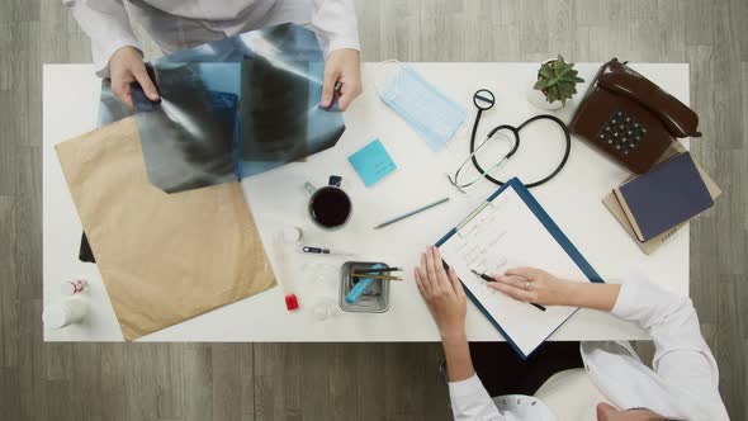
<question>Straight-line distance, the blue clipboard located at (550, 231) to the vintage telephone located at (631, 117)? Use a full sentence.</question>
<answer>Measured point to point, the blue clipboard located at (550, 231) and the vintage telephone located at (631, 117) are 0.294 m apart.</answer>
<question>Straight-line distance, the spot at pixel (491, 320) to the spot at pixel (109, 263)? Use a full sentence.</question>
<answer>Measured point to point, the spot at pixel (491, 320) and the spot at pixel (109, 263) are 0.832 m apart.</answer>
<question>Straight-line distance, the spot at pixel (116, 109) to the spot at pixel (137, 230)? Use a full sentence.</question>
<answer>Measured point to point, the spot at pixel (116, 109) and the spot at pixel (137, 230) are 0.259 m apart.</answer>
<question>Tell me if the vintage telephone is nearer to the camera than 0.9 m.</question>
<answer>no</answer>
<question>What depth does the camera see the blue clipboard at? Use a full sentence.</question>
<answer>The camera is separated from the blue clipboard by 1.213 m.</answer>
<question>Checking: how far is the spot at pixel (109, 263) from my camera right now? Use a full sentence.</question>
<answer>The spot at pixel (109, 263) lies at roughly 1.176 m from the camera.</answer>
